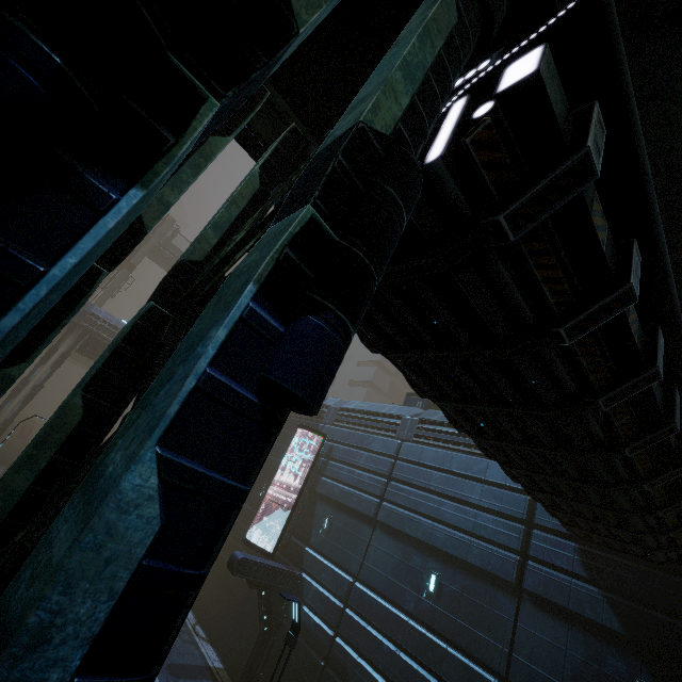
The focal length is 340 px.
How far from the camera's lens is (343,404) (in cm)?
2223

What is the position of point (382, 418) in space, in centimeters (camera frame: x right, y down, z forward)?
(222, 418, 1844)

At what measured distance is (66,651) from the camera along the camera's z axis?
772mm

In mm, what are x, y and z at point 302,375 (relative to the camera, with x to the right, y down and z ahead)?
(-134, 119, 1172)

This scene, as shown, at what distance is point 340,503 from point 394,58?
1747 centimetres

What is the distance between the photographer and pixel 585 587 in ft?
30.6

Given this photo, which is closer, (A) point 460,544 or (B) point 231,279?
(B) point 231,279

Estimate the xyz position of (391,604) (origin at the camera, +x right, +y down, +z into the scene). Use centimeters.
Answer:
(188, 977, 1263)

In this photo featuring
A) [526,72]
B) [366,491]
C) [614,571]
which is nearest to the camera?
[526,72]

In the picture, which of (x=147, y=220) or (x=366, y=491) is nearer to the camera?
(x=147, y=220)

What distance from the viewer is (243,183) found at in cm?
393

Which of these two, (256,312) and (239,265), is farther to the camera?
(239,265)

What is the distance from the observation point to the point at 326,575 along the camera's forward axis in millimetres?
14734

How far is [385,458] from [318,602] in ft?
21.2

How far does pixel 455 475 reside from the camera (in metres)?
13.8

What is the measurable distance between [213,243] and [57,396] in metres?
91.0

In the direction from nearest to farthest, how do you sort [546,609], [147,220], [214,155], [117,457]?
1. [117,457]
2. [147,220]
3. [214,155]
4. [546,609]

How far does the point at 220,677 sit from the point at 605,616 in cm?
1543

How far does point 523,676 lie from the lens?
928 cm

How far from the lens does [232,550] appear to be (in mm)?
19641

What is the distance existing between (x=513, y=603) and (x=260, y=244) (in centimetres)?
1338

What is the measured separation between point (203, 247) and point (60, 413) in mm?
1959

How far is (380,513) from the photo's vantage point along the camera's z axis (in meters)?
14.8
